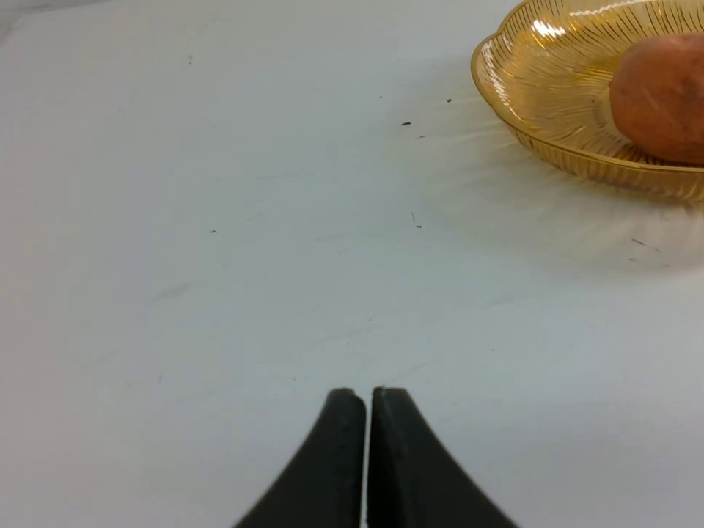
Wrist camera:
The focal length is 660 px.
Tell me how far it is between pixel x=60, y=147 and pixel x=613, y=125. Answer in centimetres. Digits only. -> 37.2
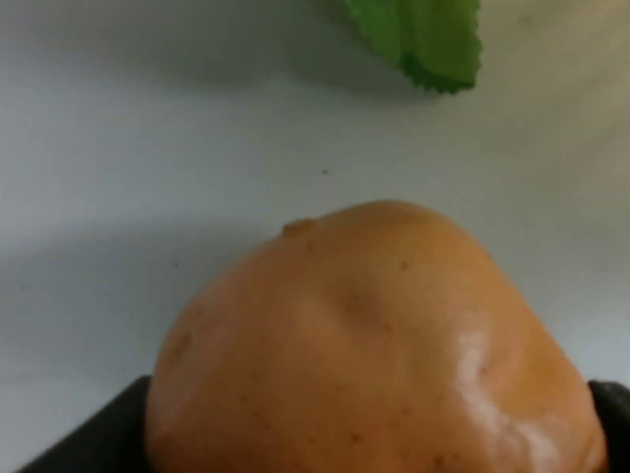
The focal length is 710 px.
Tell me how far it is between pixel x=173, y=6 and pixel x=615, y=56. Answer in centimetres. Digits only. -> 8.1
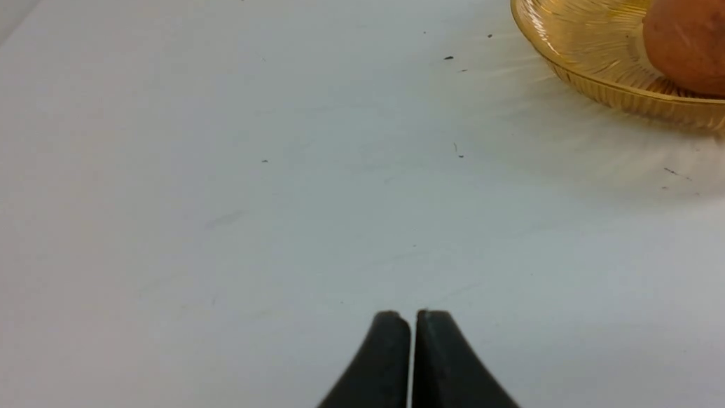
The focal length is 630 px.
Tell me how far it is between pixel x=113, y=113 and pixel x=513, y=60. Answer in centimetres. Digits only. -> 27.6
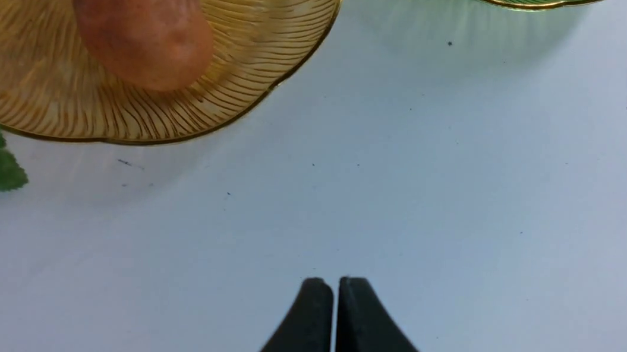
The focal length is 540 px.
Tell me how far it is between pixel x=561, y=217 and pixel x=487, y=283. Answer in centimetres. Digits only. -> 7.1
